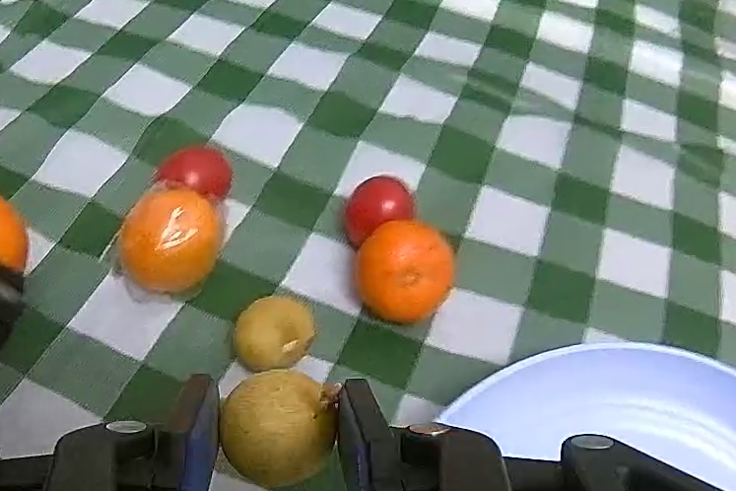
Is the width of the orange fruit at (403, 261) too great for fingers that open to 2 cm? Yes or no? yes
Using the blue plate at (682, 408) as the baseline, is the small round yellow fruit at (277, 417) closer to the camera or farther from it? closer
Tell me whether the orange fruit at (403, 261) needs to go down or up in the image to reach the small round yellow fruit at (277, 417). down
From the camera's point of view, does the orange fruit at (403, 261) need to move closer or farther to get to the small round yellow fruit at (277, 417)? closer
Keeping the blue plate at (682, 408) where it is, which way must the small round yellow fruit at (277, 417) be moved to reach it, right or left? right
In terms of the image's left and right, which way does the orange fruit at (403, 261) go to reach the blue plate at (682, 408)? right
